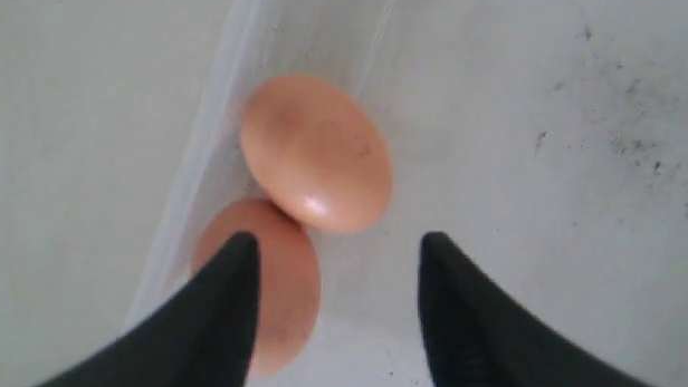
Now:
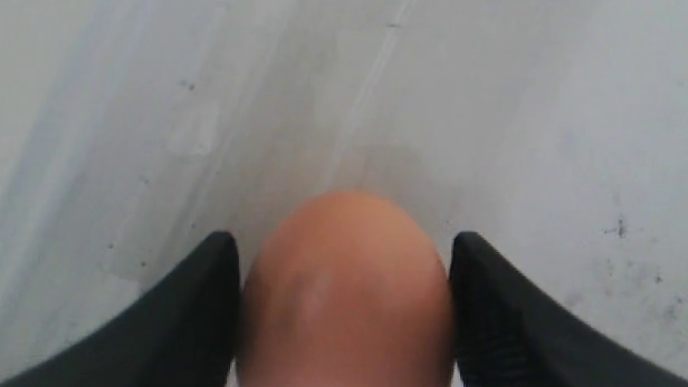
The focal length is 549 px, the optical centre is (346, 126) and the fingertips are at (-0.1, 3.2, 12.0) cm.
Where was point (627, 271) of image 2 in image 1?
[595, 62]
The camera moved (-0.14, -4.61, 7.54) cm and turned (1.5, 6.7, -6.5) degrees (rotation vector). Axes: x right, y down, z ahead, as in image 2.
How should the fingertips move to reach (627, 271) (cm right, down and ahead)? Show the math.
Same point in image 1: (595, 62)
Lens distortion: small
Corrected for the turn = (595, 62) rotated by (-1.5, -6.7, 6.5) degrees = (525, 103)
Parallax in y = 103 − 271 = -168 px
Pixels from centre = 103 − 126 = -23 px
Depth = (focal length × move down − pixels from centre × move ahead) / parallax = (549 × (-4.61) − (-23) × 7.54) / (-168) = (-2530.89 − (-173.42)) / (-168) = -2357.47 / (-168) = 14.0 cm
Right of the camera = (x − centre x) × depth / focal length = (627 − 346) × 14.0 / 549 = 7.2 cm
Down from the camera = (y − centre y) × depth / focal length = (271 − 126) × 14.0 / 549 = 3.7 cm
From the fingertips = (right, down, depth) − fingertips = (7.2, 3.7, 14.0) − (-0.1, 3.2, 12.0) = (7.3, 0.5, 2.0) cm
Between the fingers? no
